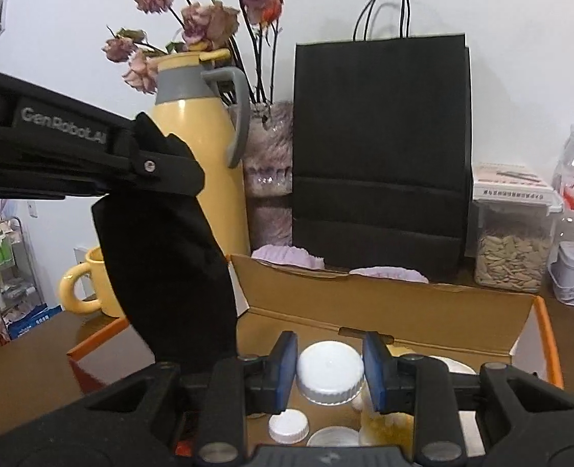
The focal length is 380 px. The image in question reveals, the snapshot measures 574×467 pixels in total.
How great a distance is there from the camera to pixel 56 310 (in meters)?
1.399

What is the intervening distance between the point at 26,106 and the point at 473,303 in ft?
1.128

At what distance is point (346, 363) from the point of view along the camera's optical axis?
114 millimetres

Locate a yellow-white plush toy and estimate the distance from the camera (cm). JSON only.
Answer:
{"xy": [382, 428], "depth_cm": 19.4}

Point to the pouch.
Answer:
(169, 274)

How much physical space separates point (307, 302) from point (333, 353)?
0.284 meters

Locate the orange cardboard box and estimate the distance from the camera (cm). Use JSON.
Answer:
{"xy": [545, 331], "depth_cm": 22.9}

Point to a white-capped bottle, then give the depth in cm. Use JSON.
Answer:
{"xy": [330, 373], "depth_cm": 11.1}

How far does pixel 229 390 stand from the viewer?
0.258 feet

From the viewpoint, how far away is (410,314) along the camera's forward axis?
34.5 centimetres

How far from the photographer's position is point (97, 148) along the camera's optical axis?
98mm

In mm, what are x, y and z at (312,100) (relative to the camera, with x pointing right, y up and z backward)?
(33, 189, -522)

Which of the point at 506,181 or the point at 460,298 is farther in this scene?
the point at 506,181

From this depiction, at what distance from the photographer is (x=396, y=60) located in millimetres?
441

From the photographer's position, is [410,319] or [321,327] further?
[321,327]

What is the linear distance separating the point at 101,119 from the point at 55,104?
0.015m

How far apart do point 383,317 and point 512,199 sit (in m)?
0.200

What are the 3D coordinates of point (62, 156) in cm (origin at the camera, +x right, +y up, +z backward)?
(-6.1, 2.1, -8.9)

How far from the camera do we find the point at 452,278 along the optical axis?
47.1 cm

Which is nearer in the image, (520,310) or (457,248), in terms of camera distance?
(520,310)

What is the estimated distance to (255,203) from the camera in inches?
23.77
